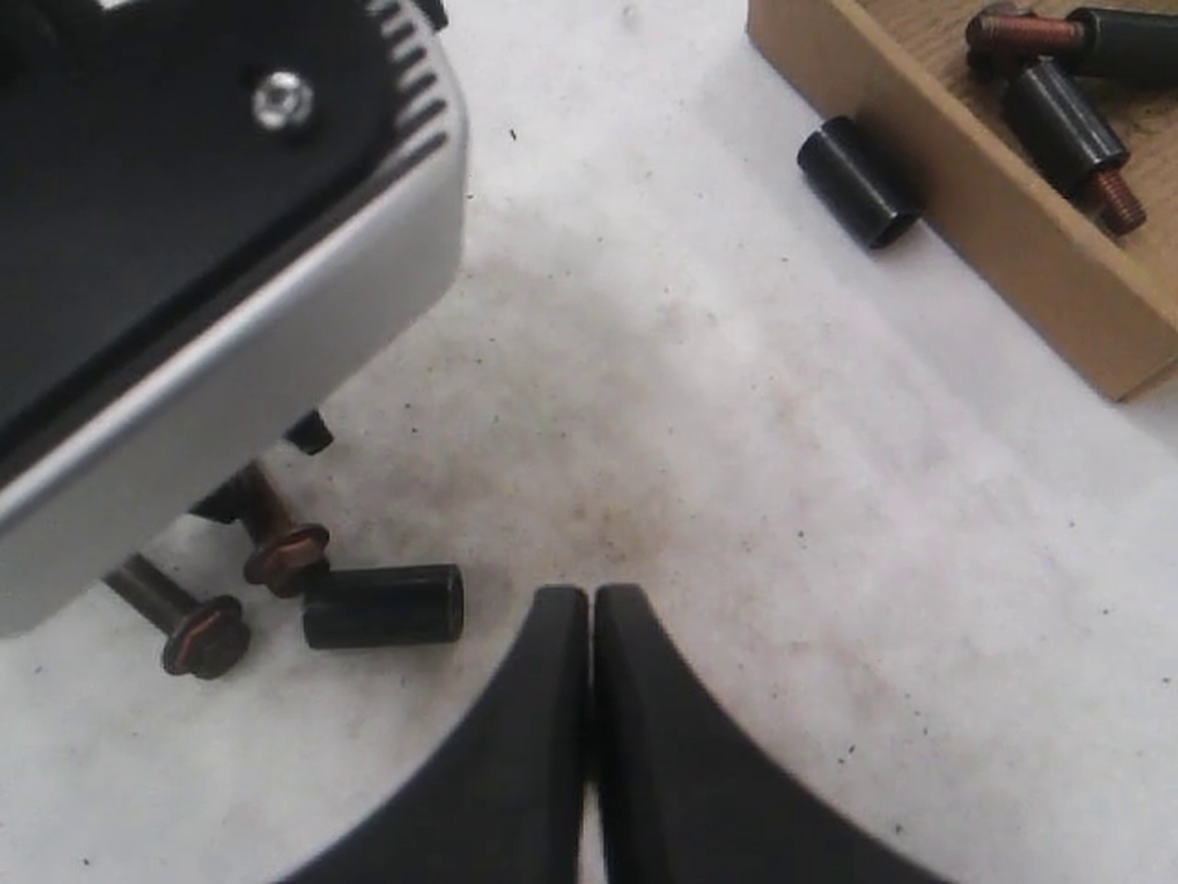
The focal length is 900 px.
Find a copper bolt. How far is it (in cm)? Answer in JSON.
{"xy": [1123, 212], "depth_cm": 24.1}
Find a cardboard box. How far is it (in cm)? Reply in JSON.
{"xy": [880, 63], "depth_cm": 22.7}
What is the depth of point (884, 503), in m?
0.225
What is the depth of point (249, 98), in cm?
7.8
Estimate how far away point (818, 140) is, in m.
0.247
